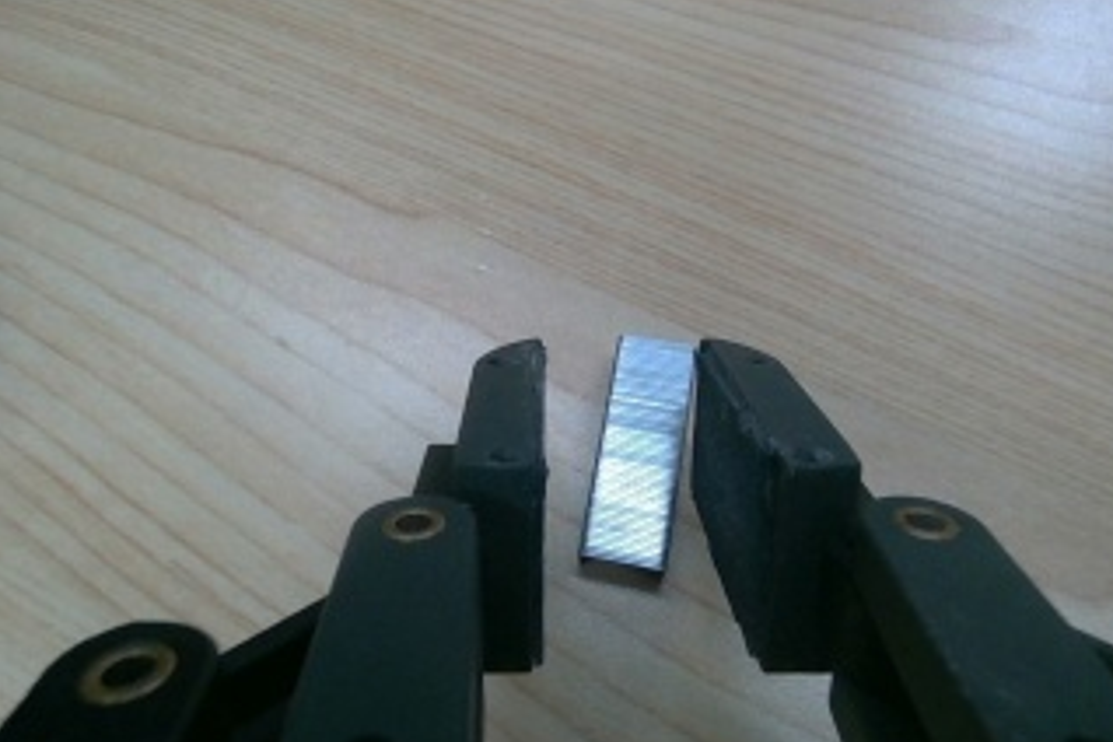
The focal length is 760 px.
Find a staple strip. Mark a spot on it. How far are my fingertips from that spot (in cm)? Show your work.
Where the fingertips would meet: pixel (622, 411), depth ≈ 11.2 cm
Staple strip: pixel (645, 456), depth ≈ 11.2 cm
Forward = object depth − fingertip depth = 11.2 − 11.2 = 0.0 cm
Right of the fingertips ≈ 0.3 cm
Down from the fingertips ≈ 0.7 cm
Distance = √(forward² + right² + down²) = √(0.0² + 0.3² + 0.7²) = 0.8 cm
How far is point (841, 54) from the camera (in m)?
0.157
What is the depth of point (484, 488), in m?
0.075
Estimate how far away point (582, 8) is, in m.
0.166
